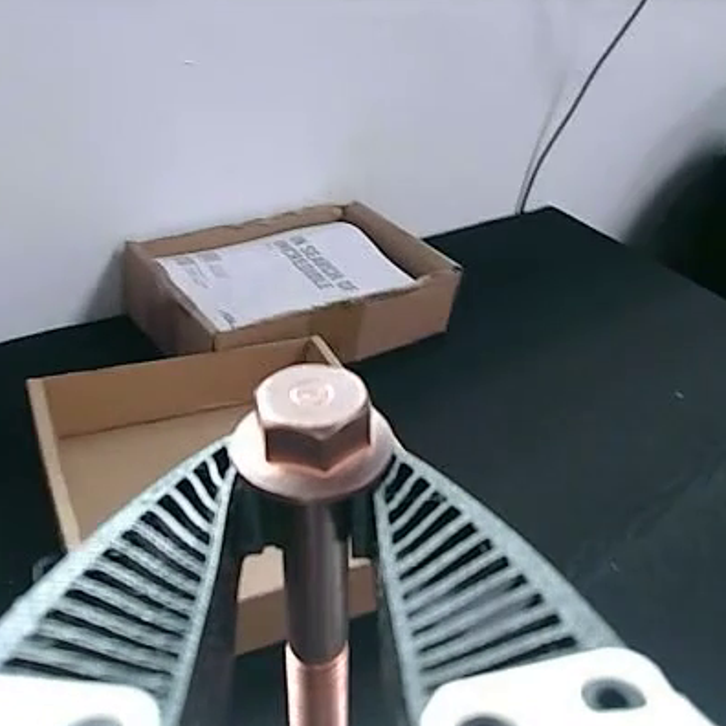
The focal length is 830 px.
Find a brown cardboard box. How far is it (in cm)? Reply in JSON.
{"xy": [363, 327], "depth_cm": 52.2}
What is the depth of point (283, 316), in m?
0.477
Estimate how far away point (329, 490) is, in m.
0.104
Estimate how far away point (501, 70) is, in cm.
69.1
